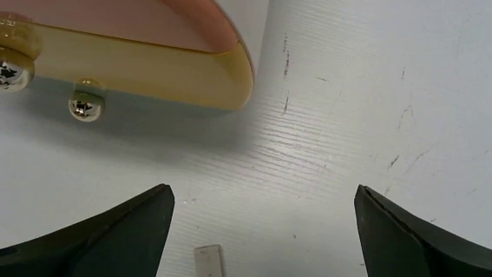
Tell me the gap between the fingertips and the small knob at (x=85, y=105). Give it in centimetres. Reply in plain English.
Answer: Roughly 15.8 centimetres.
